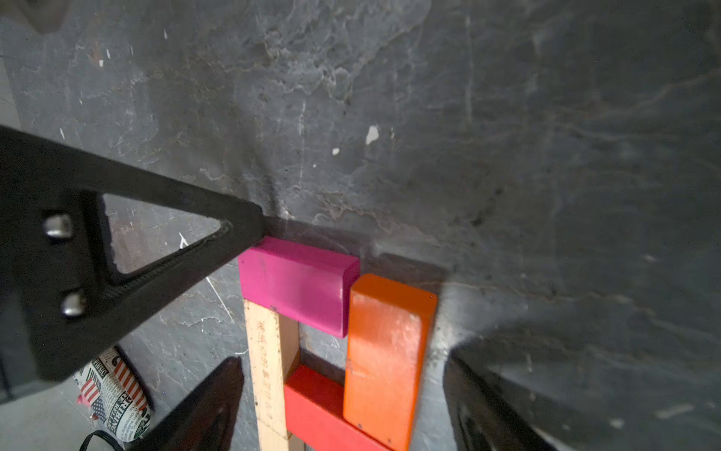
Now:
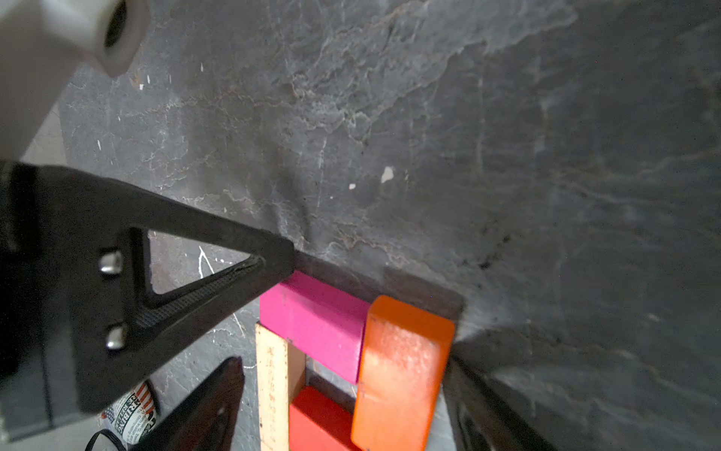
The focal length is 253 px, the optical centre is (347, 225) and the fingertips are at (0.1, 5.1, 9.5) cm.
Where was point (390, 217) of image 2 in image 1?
[377, 181]
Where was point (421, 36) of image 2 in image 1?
out of view
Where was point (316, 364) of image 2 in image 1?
[309, 341]
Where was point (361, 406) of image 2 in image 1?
[350, 383]
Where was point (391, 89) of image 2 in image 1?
[372, 38]
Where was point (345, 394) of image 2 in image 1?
[339, 369]
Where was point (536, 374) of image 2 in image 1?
[532, 329]
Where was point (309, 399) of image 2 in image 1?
[304, 378]
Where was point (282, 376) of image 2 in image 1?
[275, 350]
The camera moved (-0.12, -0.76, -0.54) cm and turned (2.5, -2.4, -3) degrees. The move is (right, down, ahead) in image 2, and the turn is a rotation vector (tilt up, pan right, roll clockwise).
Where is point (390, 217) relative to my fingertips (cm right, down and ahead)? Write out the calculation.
In image 1: (377, 181)
Lens distortion: small
With the camera's turn undone = (377, 181) rotated by (-2.5, 2.4, 3) degrees = (390, 194)
Disparity in y = 194 − 217 = -23 px
Pixels from centre = 194 − 225 = -31 px
Depth = (focal length × move down − pixels from centre × move ahead) / disparity = (253 × (-0.76) − (-31) × (-0.54)) / (-23) = (-192.28 − 16.74) / (-23) = -209.02 / (-23) = 9.1 cm
Right of the camera = (x − centre x) × depth / focal length = (390 − 347) × 9.1 / 253 = 1.5 cm
Down from the camera = (y − centre y) × depth / focal length = (217 − 225) × 9.1 / 253 = -0.3 cm
From the fingertips = (right, down, depth) − fingertips = (1.5, -0.3, 9.1) − (0.1, 5.1, 9.5) = (1.4, -5.4, -0.4) cm
Between the fingers? no
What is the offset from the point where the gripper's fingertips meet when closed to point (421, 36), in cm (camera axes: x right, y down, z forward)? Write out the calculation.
In image 1: out of view, so can't triangulate
Depth by eye ≈ 8.2 cm
Right of the camera ≈ 2.4 cm
Down from the camera ≈ -5.8 cm
From the fingertips = (right, down, depth) − fingertips = (2.4, -5.8, 8.2) − (0.1, 5.1, 9.5) = (2.3, -10.9, -1.3) cm
Between the fingers? no
